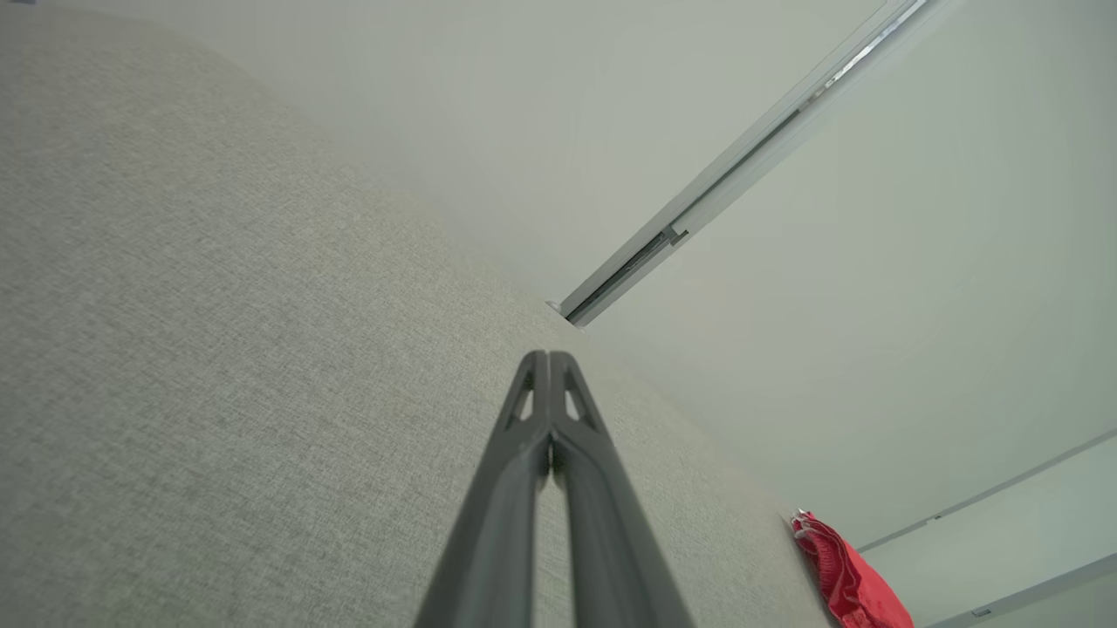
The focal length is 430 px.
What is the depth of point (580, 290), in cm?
82.9
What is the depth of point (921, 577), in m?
1.04
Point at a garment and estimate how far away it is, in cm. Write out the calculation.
Position in the image: (851, 579)
Edge pixels: (824, 596), (865, 561)
Size in the image = √((865 - 824)² + (596 - 561)²) = 54 px
True size ≈ 6.2 cm
Distance = focal length × true size / size in the image = 430 × 6.2 / 54 = 49.4 cm
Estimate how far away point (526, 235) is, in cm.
76.7
